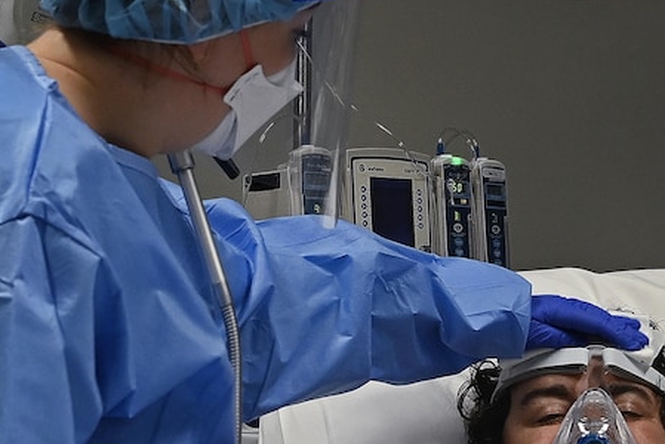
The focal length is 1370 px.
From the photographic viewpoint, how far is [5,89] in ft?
3.93

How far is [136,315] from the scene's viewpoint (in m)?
1.25

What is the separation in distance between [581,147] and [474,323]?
128 centimetres

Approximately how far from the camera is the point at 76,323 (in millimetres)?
1118

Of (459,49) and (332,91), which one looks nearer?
(332,91)

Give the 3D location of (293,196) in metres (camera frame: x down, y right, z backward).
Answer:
(-0.04, -0.06, -2.17)

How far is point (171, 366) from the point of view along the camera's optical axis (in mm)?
1265

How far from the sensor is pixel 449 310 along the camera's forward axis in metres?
1.93

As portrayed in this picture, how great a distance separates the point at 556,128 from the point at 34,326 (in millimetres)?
2180

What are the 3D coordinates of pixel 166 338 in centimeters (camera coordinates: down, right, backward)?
(11, -15, -127)

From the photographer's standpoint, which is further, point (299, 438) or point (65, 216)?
point (299, 438)

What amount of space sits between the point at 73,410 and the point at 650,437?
1.14 meters

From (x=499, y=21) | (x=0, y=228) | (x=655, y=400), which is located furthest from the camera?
(x=499, y=21)

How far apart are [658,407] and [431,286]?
0.43m

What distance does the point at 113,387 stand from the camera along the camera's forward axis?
3.95 ft

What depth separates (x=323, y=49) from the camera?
1.38 meters

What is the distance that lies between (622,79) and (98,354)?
2110 mm

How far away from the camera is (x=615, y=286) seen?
8.15 ft

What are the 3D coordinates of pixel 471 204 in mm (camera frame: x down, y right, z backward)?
(-32, 259, -2542)

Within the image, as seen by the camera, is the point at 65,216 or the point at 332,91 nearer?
the point at 65,216

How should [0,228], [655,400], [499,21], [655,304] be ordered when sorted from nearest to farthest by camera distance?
[0,228]
[655,400]
[655,304]
[499,21]

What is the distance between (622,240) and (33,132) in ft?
7.06

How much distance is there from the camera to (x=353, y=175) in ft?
8.17
